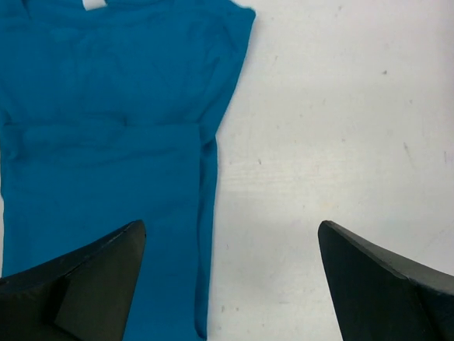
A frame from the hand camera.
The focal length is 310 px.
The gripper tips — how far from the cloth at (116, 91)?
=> 9.3 inches
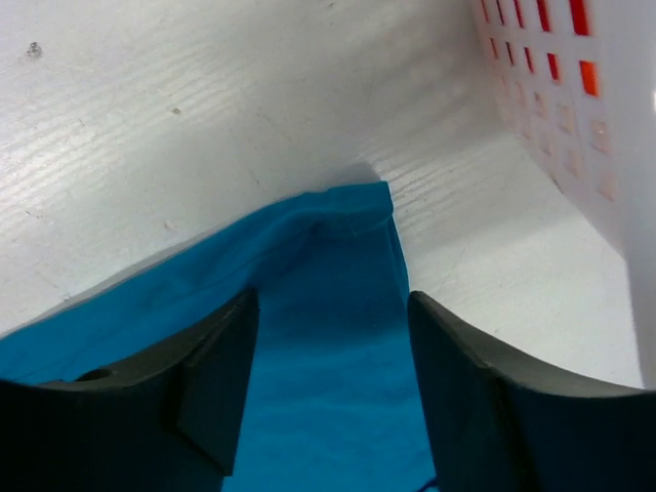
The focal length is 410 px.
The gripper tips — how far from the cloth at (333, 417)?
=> 3.1 inches
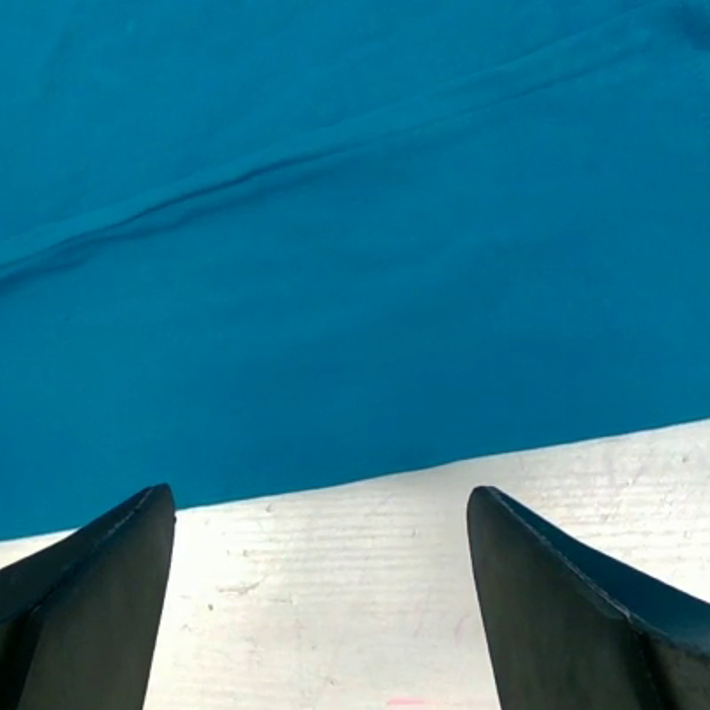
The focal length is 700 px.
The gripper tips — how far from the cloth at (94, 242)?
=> 6.2 inches
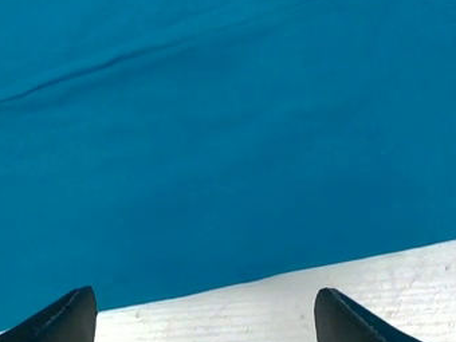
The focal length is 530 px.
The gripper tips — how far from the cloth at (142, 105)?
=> 4.9 inches
